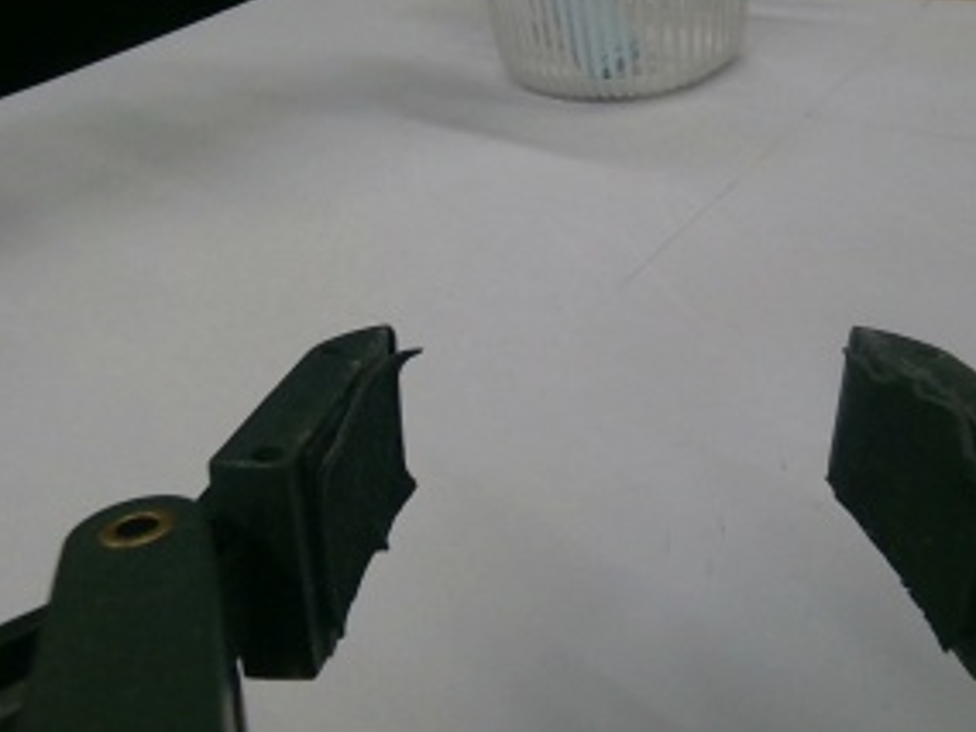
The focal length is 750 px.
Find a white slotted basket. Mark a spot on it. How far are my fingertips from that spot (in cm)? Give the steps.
Where the fingertips would meet: at (618, 404), depth ≈ 11.2 cm
White slotted basket: at (616, 22), depth ≈ 32.0 cm
Ahead = object depth − fingertip depth = 32.0 − 11.2 = 20.8 cm
Right of the fingertips ≈ 1.6 cm
Down from the fingertips ≈ -15.2 cm
Total distance = √(ahead² + right² + down²) = √(20.8² + 1.6² + (-15.2)²) = 25.8 cm
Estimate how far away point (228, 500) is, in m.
0.070
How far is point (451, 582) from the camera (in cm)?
16.6
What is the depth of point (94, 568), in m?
0.062
